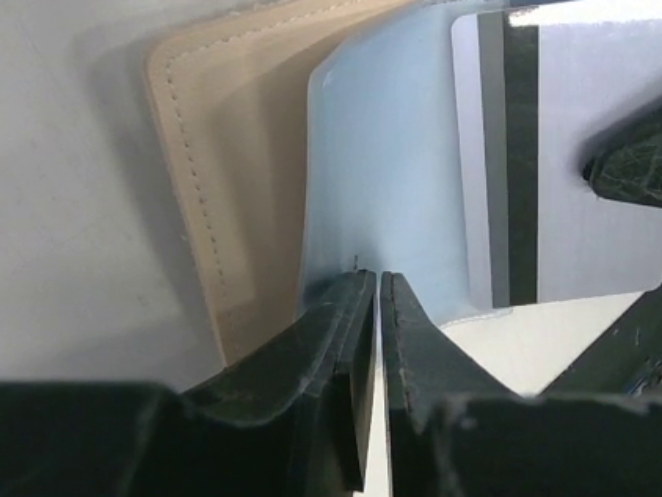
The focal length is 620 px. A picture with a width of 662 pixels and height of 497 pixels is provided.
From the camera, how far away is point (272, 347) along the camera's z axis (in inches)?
3.77

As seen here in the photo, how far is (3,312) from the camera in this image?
0.364ft

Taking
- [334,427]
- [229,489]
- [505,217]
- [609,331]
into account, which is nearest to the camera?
[229,489]

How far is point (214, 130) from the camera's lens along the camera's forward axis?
0.115 meters

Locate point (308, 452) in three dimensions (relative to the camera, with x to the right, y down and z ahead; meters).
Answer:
(-0.002, 0.023, 0.072)

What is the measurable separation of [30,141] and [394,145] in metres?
0.070

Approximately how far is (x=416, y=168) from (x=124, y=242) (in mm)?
65

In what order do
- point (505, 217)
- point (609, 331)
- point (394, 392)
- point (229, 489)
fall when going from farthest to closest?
point (609, 331)
point (505, 217)
point (394, 392)
point (229, 489)

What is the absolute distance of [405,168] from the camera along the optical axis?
140 mm

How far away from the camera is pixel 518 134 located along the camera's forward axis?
139 mm

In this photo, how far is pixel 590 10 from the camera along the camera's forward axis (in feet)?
0.396

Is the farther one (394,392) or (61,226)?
(61,226)

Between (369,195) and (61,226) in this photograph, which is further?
(369,195)

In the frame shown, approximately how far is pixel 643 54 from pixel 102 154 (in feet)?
0.364

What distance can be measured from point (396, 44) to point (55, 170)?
0.222ft

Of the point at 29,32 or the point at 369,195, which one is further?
the point at 369,195

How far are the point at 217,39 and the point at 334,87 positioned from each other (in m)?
0.024

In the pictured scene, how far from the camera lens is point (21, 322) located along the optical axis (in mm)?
113

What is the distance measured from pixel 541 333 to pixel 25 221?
0.180m

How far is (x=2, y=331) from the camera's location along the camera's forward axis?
0.112 metres

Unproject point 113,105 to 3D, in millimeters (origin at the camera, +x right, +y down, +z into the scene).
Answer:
(-36, -24, 105)

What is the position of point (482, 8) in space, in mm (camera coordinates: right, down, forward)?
(33, -53, 129)

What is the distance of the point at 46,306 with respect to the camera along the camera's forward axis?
115mm
